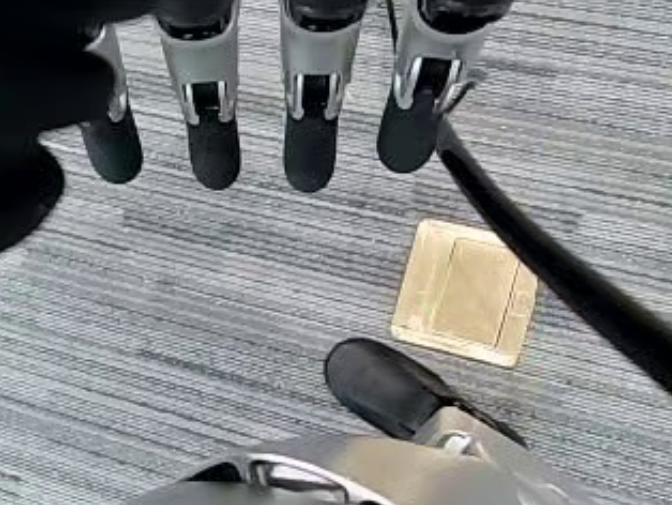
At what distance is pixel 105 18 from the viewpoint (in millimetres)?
60

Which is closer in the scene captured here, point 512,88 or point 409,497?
point 409,497

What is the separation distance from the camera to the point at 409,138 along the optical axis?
17.2cm

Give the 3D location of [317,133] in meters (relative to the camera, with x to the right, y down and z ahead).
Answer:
(-0.005, -0.029, 0.172)

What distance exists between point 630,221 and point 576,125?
0.09 meters

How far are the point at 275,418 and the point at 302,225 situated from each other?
0.17 metres

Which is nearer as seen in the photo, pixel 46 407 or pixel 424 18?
pixel 424 18

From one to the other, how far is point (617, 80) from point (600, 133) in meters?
0.05

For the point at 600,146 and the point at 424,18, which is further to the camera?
the point at 600,146

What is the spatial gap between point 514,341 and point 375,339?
0.366ft

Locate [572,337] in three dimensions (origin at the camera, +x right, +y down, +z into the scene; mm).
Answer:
(189, 71, 574)

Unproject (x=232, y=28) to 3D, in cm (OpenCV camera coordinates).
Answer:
(-2.2, -4.6, 14.6)

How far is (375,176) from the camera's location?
0.60 metres

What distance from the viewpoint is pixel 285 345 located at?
0.57 metres

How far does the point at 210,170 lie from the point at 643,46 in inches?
21.47

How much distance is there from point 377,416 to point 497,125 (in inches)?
10.54

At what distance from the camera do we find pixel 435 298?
57.9cm

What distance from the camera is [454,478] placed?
0.526ft

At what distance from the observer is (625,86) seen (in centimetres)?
61.9

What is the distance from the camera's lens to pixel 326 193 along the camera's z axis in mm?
596

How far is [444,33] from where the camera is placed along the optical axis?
13.4 centimetres
